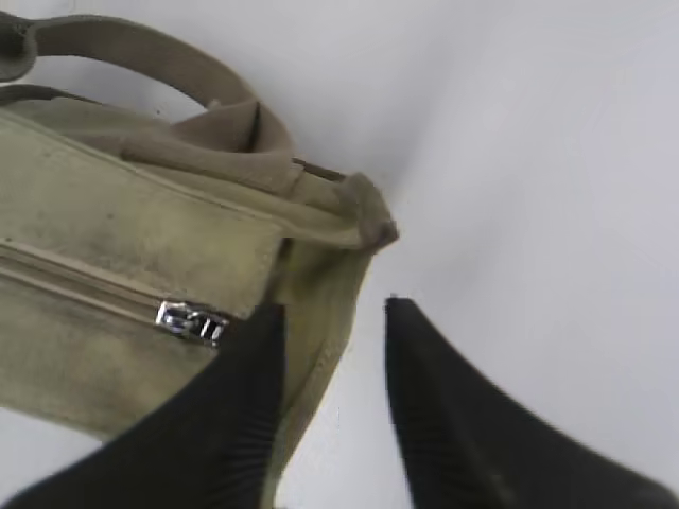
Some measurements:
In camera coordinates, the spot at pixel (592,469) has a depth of 6 centimeters.
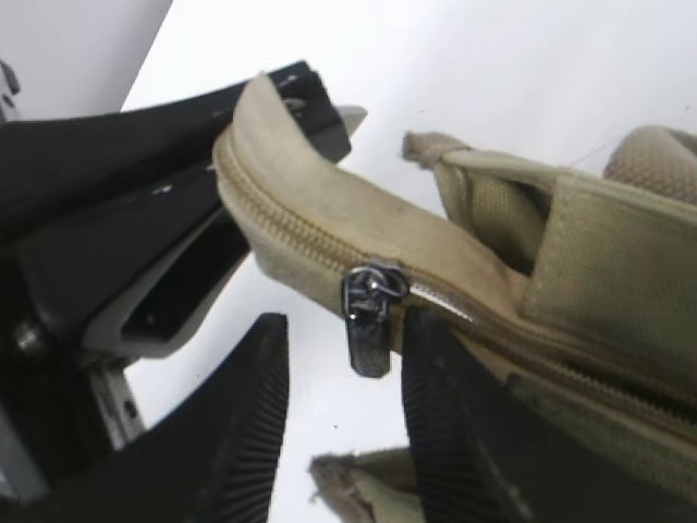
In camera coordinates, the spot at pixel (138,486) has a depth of 6 centimeters.
